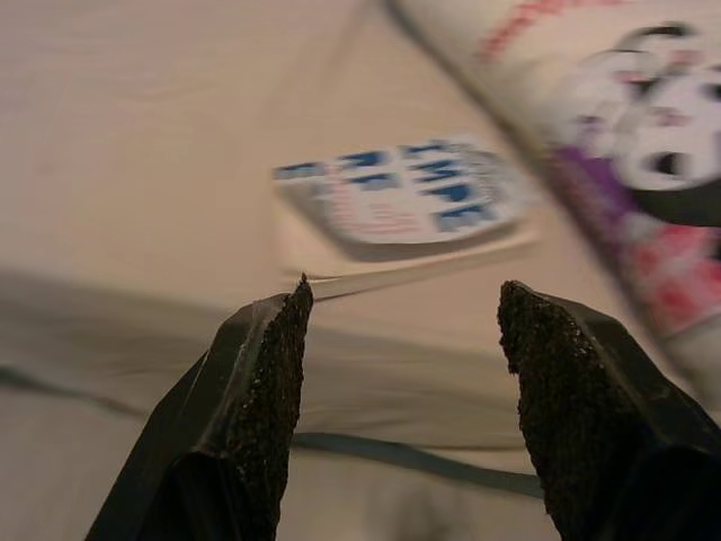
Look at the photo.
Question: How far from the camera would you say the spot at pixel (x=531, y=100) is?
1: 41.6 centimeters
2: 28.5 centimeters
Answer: 1: 41.6 centimeters

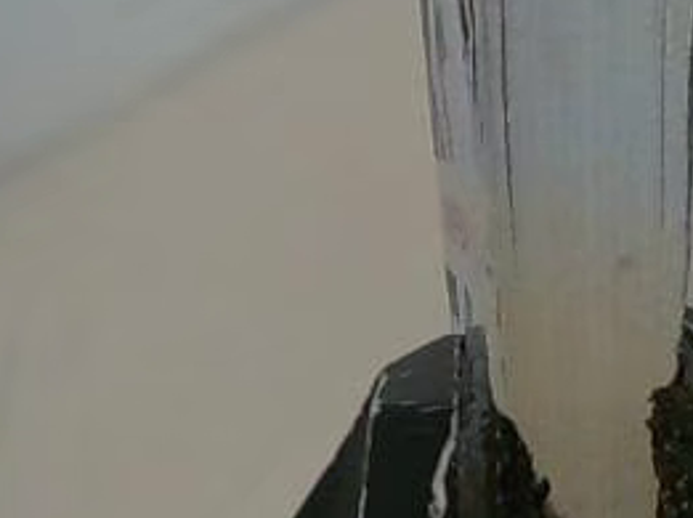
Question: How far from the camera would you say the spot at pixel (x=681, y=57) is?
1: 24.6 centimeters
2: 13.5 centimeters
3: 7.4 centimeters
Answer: 3: 7.4 centimeters

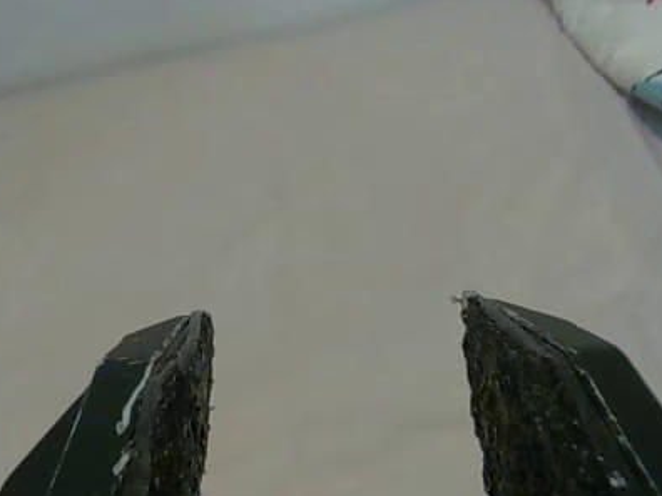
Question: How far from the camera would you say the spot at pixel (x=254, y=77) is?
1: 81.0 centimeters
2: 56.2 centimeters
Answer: 1: 81.0 centimeters

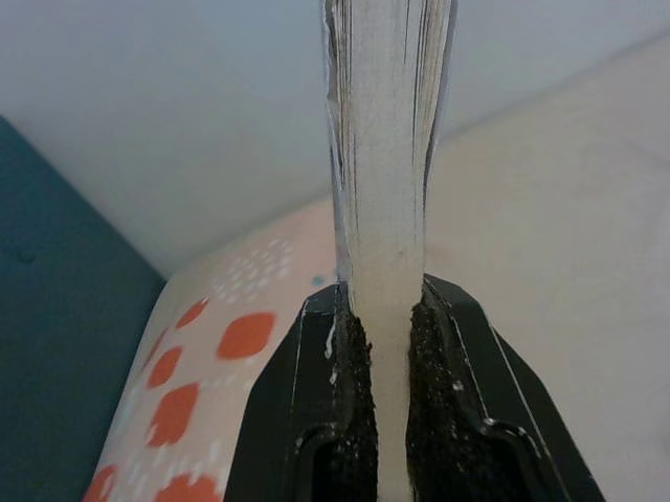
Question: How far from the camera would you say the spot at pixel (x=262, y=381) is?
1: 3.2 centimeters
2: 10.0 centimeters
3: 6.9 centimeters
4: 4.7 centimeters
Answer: 3: 6.9 centimeters

